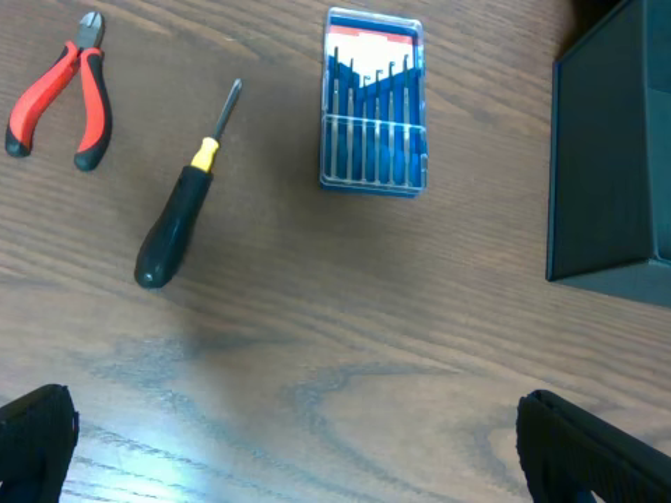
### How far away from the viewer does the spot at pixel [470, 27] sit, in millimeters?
360 mm.

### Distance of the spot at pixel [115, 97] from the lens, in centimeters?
28.1 cm.

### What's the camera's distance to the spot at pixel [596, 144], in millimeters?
304 mm.

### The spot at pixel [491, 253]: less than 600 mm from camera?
Yes.

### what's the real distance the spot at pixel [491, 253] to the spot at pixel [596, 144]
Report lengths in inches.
3.7 in.

